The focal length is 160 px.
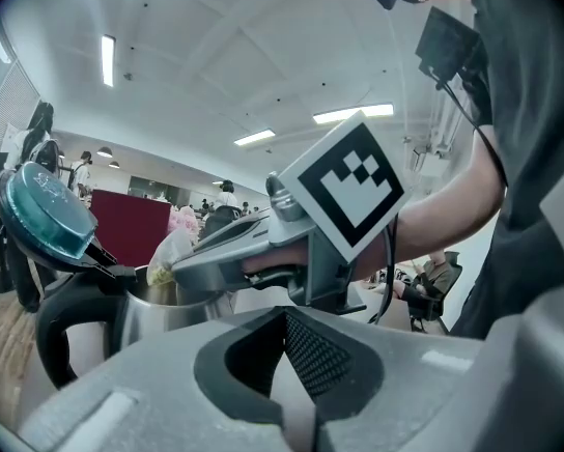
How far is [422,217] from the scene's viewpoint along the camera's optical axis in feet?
0.42

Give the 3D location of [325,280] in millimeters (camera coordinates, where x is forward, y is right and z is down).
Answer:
(99, 29, 36)

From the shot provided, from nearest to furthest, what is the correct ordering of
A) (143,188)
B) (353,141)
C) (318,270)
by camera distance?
(353,141)
(318,270)
(143,188)

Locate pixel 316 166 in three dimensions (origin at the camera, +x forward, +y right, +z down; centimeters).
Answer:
(7.3, 1.7, -2.9)

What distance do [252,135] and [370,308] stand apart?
3.58 m

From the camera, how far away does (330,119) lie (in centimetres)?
218.2

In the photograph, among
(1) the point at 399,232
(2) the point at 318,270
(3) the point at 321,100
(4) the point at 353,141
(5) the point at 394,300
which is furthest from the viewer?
(3) the point at 321,100

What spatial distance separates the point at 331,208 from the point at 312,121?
4164 mm

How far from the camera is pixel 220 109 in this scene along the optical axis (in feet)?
10.91

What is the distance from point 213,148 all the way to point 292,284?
526.6cm

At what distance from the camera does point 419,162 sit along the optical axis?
2.57 meters

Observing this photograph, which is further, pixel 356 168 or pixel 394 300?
pixel 394 300

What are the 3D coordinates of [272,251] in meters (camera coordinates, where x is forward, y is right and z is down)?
(0.100, -0.006, 0.016)

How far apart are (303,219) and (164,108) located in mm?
5088

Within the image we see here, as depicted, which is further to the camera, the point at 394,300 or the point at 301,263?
the point at 394,300

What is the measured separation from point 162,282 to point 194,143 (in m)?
5.03

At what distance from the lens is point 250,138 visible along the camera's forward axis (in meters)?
3.26

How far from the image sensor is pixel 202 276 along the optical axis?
108mm

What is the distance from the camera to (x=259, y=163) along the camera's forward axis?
225.92 inches

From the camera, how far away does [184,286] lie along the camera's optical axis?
0.12 meters

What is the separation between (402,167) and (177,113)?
628.8 centimetres

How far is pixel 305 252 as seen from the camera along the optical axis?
0.10 m
